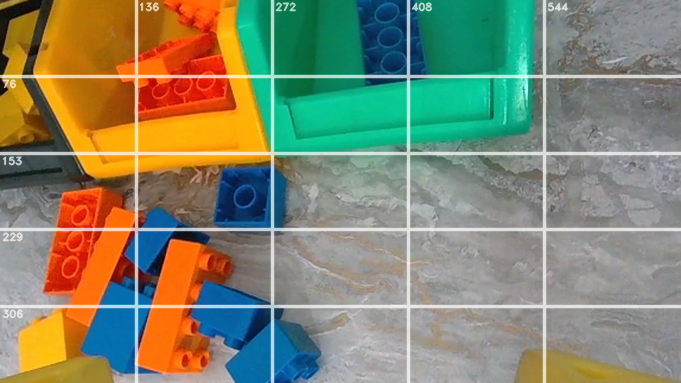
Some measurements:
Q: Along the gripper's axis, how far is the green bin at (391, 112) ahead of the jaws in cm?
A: Around 14 cm to go.
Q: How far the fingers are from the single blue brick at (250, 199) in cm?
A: Roughly 17 cm.
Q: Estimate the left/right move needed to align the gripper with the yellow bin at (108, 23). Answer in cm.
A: 12 cm to the left, roughly.
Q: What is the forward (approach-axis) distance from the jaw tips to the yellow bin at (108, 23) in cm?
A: 24 cm forward.
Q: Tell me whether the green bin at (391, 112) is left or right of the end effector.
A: From what I can see, right.
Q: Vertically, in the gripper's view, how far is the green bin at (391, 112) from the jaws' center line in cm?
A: About 2 cm up.
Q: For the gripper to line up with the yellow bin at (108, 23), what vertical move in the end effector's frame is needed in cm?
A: Nudge it 5 cm up.
